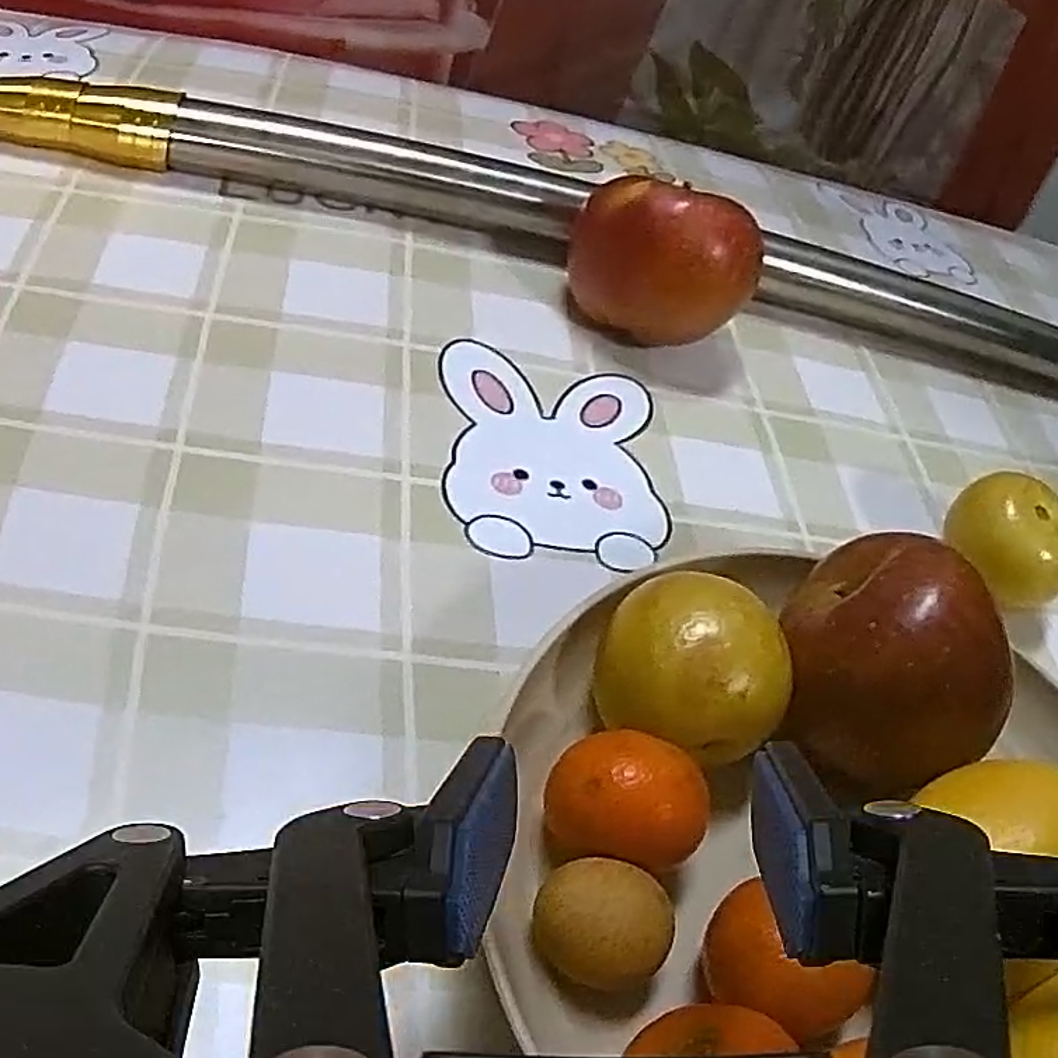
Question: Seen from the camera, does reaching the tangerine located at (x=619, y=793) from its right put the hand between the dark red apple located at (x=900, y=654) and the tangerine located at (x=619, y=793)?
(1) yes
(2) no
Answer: 1

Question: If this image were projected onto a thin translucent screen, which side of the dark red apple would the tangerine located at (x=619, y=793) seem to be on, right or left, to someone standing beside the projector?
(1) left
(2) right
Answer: 1

